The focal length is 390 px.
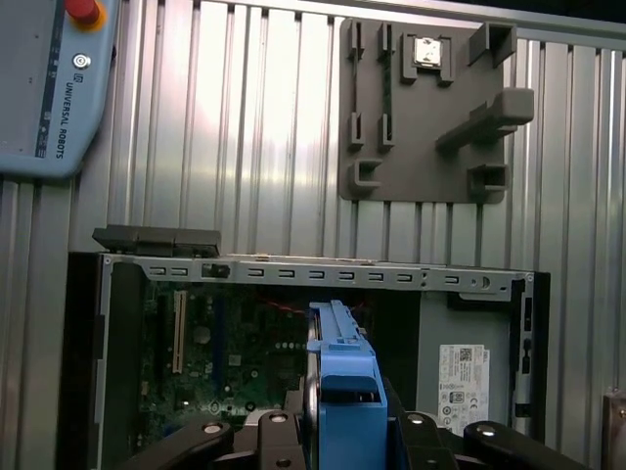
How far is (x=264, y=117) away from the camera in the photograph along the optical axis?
455 mm

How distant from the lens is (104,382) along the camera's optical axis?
0.885ft

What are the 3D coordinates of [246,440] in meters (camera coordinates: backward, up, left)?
(-0.106, -0.055, 0.018)

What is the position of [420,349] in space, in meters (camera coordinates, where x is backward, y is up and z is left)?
(-0.307, -0.087, -0.085)

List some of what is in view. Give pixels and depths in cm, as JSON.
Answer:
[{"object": "fixture plate", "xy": [421, 126], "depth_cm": 46.6}, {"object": "motherboard", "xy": [226, 343], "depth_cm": 42.8}, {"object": "table", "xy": [245, 118], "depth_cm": 45.3}, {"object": "teach pendant", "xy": [50, 97], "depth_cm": 39.8}, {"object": "disk", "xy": [336, 368], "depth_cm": 12.1}]

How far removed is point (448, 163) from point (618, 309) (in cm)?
29.7

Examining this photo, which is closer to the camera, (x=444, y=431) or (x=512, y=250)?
(x=444, y=431)

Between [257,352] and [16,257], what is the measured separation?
0.942 ft

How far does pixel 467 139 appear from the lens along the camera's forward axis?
1.386 ft

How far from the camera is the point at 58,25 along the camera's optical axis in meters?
0.402

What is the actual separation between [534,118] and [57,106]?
55.9 cm

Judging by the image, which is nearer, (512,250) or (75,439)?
(75,439)

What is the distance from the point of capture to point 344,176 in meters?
0.457

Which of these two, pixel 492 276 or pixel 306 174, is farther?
pixel 306 174

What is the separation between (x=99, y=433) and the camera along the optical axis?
0.883 feet

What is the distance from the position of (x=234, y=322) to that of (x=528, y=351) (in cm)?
28.8

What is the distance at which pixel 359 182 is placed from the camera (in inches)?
16.50

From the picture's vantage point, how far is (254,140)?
1.487 ft
